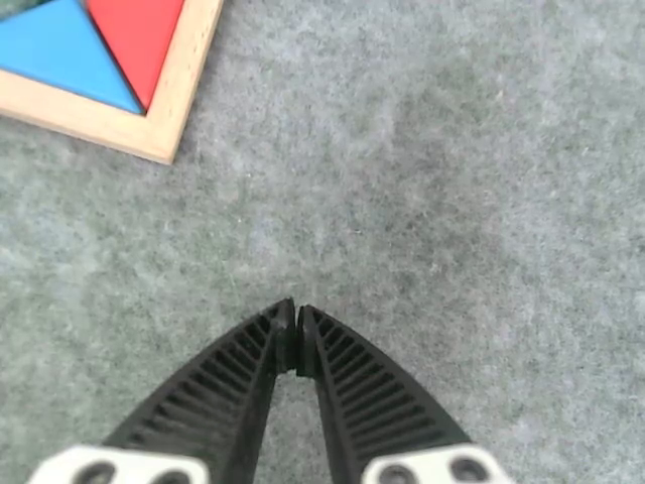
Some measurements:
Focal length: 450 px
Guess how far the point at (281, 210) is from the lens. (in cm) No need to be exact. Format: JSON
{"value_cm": 14}
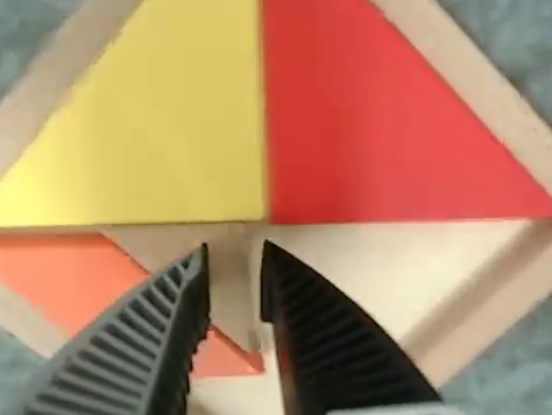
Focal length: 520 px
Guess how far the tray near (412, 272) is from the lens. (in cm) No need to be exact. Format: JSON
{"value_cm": 13}
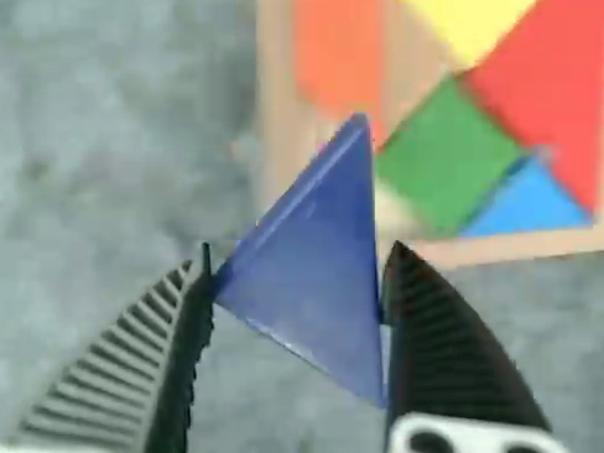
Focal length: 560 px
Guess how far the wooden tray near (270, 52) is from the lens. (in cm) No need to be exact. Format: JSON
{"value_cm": 16}
